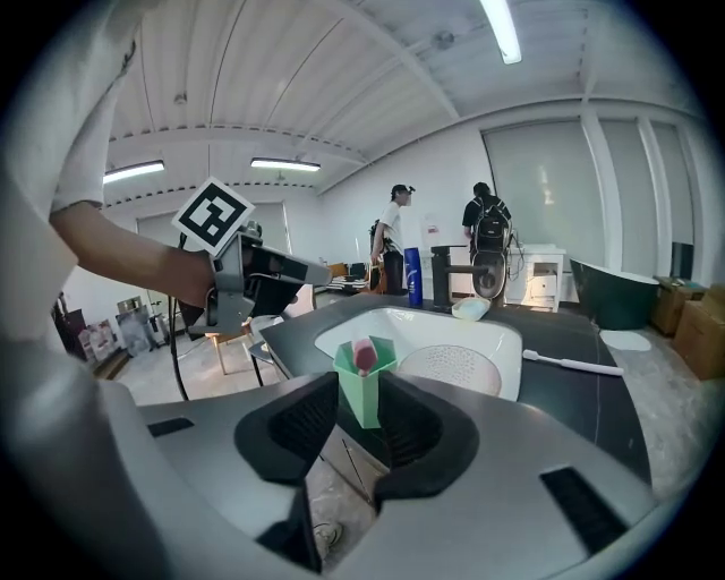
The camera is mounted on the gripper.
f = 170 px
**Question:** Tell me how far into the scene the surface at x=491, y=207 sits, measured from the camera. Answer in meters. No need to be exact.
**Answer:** 1.3 m.

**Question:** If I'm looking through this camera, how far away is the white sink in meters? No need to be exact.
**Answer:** 0.4 m.

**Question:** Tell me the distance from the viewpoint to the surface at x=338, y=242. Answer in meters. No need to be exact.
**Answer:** 4.4 m.

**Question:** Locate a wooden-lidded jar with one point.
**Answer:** I can't tell, because I don't see any wooden-lidded jar.

